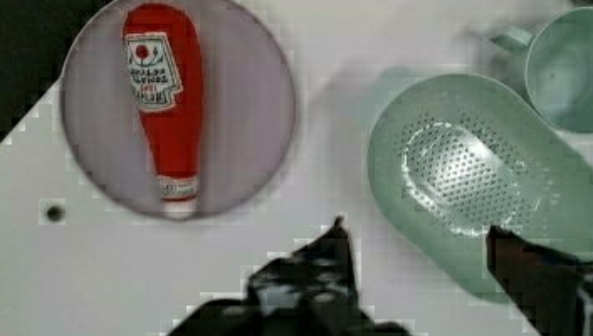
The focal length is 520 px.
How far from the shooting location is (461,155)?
548 millimetres

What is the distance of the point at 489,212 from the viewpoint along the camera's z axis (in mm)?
550

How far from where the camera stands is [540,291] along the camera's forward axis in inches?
5.74

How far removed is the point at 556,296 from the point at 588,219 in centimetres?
43.6

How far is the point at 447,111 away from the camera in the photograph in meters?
0.53

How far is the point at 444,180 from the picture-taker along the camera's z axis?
1.809 feet

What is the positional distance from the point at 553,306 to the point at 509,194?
437 mm

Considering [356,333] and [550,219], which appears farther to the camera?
[550,219]

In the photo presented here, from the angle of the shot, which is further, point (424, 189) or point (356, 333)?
point (424, 189)

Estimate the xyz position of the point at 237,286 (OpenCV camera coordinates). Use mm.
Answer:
(-63, 128, 568)

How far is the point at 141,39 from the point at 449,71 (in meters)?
0.32

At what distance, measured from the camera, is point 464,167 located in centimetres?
54.9

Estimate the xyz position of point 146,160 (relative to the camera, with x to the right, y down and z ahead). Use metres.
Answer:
(-0.157, -0.008, 0.555)

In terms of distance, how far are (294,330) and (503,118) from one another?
0.47 metres

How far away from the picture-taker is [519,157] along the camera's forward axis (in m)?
0.53

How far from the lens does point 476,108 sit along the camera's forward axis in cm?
52.1

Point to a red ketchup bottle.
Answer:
[163, 111]
